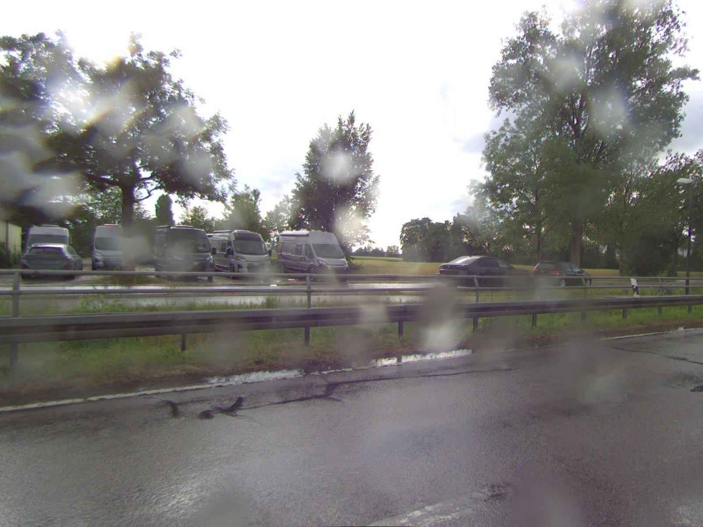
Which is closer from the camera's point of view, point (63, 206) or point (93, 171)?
point (93, 171)

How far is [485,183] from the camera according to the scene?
33.4 m

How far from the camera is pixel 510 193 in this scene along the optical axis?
32495mm

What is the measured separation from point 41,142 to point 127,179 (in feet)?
10.0

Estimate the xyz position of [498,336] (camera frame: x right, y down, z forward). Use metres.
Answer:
(2.95, 1.41, 8.52)

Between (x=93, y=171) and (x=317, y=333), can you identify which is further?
(x=93, y=171)

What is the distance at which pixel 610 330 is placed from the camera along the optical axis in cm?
1037

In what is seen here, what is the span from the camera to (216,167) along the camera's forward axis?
18316mm

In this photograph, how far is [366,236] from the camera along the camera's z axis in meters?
37.8

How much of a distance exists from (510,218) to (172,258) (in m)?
23.3

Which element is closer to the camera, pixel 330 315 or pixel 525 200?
pixel 330 315

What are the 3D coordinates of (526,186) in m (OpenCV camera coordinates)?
(13.19, -5.59, 31.96)

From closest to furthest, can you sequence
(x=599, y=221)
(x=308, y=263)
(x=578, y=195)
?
(x=308, y=263)
(x=578, y=195)
(x=599, y=221)

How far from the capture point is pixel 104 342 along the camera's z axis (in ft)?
23.4

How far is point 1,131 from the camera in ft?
52.4

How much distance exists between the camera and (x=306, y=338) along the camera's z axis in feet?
26.1

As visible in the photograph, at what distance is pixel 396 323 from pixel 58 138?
47.0ft

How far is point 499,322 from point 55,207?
1879 inches

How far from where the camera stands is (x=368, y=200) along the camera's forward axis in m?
36.1

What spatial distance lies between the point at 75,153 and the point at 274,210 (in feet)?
91.5

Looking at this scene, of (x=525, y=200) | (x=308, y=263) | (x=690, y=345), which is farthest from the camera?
(x=525, y=200)

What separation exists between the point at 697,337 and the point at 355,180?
30673 millimetres

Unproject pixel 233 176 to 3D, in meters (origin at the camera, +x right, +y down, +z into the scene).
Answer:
(-5.69, -4.07, 21.44)
